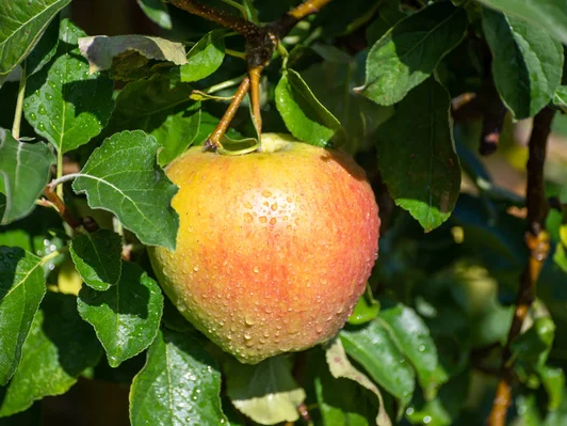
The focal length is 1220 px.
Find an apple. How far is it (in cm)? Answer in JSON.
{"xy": [269, 245], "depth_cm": 40.4}
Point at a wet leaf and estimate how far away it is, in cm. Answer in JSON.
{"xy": [421, 156], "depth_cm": 44.8}
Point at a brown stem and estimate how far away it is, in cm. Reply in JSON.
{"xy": [227, 116], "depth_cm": 42.8}
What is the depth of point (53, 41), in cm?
42.2
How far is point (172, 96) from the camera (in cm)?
44.1
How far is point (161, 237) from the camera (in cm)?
37.4
